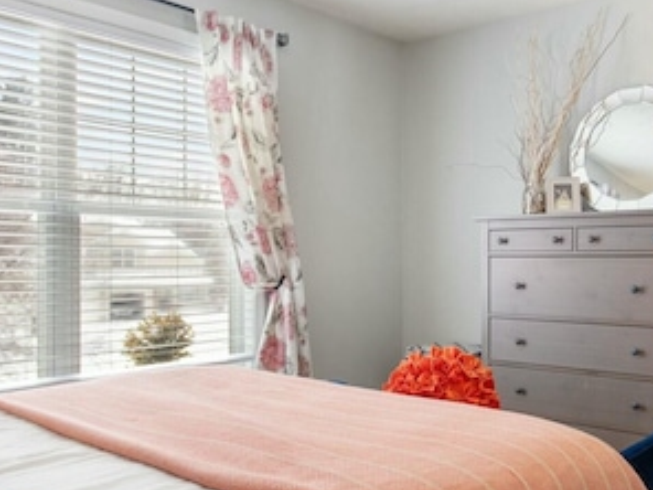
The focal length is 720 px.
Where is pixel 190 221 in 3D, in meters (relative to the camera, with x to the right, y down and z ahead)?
(-0.62, -0.10, 3.55)

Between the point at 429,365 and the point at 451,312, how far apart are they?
191 cm

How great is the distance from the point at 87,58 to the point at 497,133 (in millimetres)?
2100

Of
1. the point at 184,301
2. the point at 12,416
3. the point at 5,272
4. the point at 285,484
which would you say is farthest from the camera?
the point at 184,301

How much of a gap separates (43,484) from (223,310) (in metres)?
2.33

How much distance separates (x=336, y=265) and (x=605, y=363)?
166 centimetres

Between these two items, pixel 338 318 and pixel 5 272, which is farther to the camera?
pixel 338 318

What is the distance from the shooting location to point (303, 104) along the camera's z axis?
3.96 m

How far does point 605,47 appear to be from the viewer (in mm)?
3539

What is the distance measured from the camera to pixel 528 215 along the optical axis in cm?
334

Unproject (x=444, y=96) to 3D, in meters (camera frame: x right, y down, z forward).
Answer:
(0.72, -0.89, 4.29)

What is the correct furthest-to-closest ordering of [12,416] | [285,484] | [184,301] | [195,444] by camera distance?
1. [184,301]
2. [12,416]
3. [195,444]
4. [285,484]

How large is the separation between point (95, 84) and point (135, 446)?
7.06 feet

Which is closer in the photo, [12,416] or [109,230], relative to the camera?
[12,416]

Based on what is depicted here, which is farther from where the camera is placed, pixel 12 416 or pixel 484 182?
pixel 484 182

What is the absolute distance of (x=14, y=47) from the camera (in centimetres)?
300

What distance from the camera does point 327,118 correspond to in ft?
13.4

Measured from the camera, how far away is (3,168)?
2.96m

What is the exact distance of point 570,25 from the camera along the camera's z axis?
12.1 feet

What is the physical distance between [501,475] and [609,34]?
9.78 ft

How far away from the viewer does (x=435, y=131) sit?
14.2ft

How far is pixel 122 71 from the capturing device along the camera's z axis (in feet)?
10.9

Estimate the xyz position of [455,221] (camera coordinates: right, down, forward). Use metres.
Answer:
(0.78, -0.14, 4.22)
